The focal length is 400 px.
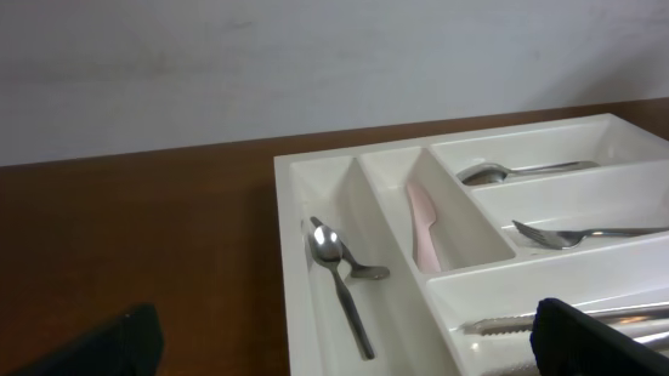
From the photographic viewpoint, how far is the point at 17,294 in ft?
1.182

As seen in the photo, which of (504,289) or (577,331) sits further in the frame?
(504,289)

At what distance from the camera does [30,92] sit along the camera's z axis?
549 mm

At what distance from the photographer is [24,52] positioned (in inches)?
20.66

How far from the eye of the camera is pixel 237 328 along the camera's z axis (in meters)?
0.309

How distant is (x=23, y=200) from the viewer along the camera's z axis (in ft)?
1.650

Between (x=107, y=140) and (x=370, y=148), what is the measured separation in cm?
40.6

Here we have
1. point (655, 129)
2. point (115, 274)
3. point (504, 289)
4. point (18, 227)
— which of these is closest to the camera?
point (504, 289)

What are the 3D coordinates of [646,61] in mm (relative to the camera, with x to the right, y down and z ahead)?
(526, -214, 634)

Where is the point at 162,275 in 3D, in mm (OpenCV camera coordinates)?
(-158, 81, 367)

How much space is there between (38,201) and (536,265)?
55.8 cm

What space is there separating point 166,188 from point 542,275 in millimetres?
431

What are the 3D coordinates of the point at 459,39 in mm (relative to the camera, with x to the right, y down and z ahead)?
(189, -225, 583)

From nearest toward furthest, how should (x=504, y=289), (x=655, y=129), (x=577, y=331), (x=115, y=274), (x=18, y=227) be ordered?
1. (x=577, y=331)
2. (x=504, y=289)
3. (x=115, y=274)
4. (x=18, y=227)
5. (x=655, y=129)

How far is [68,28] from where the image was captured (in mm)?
518

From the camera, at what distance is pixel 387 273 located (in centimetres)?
33.4

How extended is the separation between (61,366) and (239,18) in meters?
0.544

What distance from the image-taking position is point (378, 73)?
0.595 metres

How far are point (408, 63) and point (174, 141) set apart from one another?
37.7 cm

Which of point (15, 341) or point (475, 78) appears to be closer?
point (15, 341)

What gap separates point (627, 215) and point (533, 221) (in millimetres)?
102

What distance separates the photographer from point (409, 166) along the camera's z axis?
45.5cm

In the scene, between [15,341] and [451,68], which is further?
[451,68]
